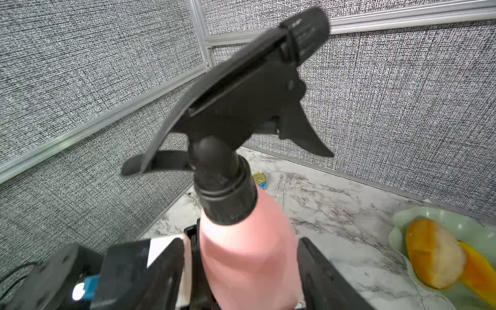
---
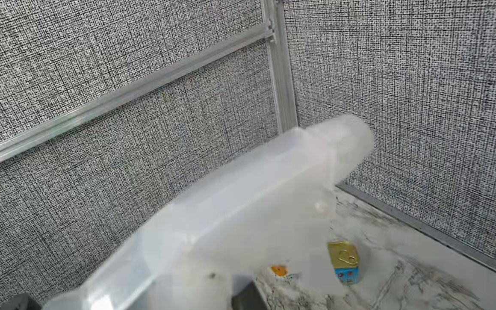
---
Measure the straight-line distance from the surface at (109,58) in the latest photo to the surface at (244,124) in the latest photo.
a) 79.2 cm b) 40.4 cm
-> b
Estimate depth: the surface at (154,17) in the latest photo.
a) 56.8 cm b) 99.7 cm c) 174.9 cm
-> a
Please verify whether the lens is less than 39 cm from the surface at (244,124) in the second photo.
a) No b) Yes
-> a
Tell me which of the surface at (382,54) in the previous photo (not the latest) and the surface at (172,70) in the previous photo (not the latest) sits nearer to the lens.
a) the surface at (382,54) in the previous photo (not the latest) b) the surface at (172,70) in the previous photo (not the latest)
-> a
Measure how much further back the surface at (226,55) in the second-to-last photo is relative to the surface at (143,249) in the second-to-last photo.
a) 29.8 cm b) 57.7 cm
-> b
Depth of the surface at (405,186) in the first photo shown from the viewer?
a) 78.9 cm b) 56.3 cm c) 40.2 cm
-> b
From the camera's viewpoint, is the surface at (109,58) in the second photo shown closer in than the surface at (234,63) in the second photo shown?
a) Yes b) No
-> a
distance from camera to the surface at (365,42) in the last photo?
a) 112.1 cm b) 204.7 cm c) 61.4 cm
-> c
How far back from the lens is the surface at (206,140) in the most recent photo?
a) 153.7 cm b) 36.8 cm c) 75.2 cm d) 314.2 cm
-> c
